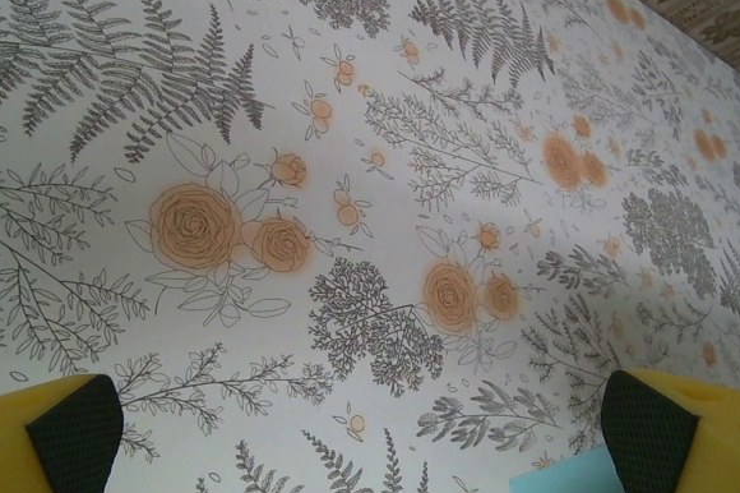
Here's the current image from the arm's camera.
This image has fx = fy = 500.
### Please estimate the fingertips' distance from the pale blue paper located at x=579, y=487. (Unit: cm) Number only.
27.1

